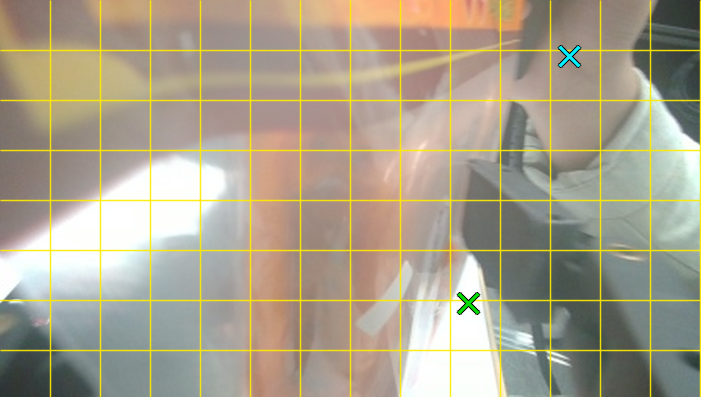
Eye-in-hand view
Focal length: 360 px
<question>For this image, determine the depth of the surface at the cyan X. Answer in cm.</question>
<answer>~20.4cm.</answer>
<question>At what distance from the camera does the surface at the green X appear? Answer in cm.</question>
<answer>~36.7cm.</answer>
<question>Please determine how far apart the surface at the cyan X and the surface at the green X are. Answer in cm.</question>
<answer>~24.9cm.</answer>
